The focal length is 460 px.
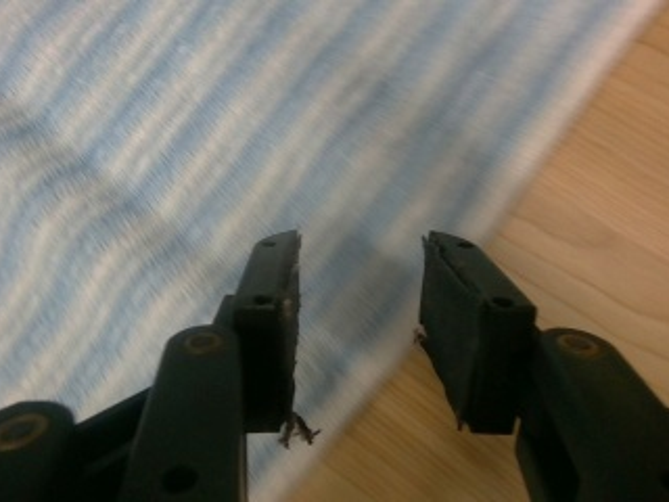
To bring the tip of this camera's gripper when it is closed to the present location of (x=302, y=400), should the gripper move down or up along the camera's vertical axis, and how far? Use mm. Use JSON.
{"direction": "down", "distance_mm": 35}

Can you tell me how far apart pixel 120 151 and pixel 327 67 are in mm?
66

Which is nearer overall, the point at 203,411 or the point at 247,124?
the point at 203,411

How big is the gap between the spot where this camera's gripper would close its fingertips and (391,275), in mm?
20

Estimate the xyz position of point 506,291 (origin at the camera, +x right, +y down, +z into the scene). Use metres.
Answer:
(0.029, 0.007, 0.076)

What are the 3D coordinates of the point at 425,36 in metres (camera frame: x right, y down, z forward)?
(0.026, -0.063, 0.133)

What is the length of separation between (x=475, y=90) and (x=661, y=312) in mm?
80

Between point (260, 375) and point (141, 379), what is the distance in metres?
0.070

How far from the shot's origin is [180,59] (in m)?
0.134

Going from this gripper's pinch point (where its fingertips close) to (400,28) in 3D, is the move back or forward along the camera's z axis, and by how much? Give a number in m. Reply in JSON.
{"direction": "forward", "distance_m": 0.021}

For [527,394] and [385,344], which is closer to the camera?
[527,394]

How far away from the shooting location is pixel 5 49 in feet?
0.444

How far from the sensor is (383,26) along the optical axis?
134mm

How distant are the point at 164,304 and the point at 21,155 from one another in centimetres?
6.4

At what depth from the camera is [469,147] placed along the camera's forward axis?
0.131 metres

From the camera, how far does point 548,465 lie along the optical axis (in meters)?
0.066

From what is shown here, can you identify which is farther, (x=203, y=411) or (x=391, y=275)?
(x=391, y=275)

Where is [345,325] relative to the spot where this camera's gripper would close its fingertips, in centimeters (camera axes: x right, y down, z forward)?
(-0.1, 1.4, 1.5)

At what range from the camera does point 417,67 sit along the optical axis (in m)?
0.133

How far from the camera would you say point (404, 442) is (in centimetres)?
12.5

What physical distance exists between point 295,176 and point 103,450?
88mm

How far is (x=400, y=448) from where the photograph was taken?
12.5 cm

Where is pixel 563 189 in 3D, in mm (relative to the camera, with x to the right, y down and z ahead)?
(64, -17, 130)

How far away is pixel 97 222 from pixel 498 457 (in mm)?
131

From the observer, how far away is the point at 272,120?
132mm
